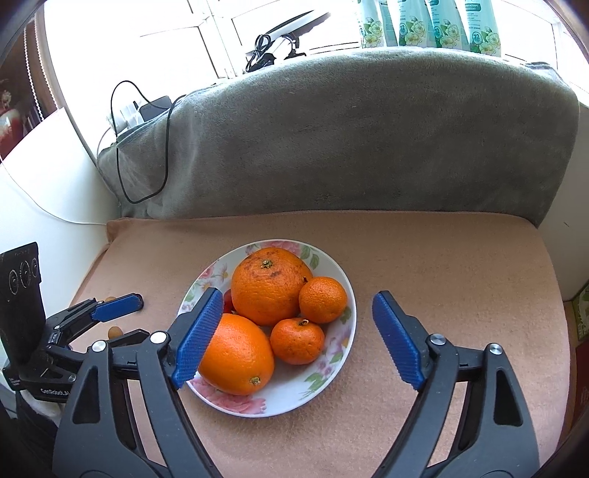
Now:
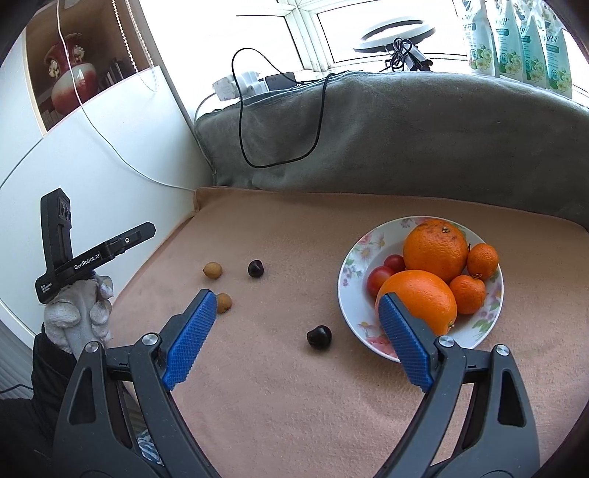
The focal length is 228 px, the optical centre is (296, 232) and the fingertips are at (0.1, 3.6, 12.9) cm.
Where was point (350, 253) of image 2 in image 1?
[191, 289]
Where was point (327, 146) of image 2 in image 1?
[182, 174]
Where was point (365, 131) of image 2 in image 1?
[200, 155]
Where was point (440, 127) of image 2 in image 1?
[274, 133]
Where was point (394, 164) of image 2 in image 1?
[238, 184]
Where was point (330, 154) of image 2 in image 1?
[184, 182]
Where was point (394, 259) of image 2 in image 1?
[228, 295]
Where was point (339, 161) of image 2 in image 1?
[190, 189]
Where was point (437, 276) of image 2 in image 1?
[251, 322]
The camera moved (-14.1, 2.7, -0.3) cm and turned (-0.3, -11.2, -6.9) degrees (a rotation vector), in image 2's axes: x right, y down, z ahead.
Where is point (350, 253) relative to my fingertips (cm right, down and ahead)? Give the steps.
In image 1: (191, 289)
Lens distortion: too large to triangulate
Depth by eye ≈ 25.4 cm
Right of the camera ≈ 6.2 cm
Down from the camera ≈ 2.5 cm
From the fingertips = (right, down, depth) − fingertips = (6.2, 2.5, 25.4) − (0.1, 3.6, 12.9) = (6.1, -1.1, 12.5) cm
Between the fingers? no
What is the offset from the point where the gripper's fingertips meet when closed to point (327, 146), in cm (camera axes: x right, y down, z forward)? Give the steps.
In image 1: (182, 174)
Lens distortion: too large to triangulate
Depth by eye ≈ 31.9 cm
Right of the camera ≈ 4.6 cm
Down from the camera ≈ -12.7 cm
From the fingertips = (right, down, depth) − fingertips = (4.6, -12.7, 31.9) − (0.1, 3.6, 12.9) = (4.5, -16.3, 19.0) cm
Between the fingers? no
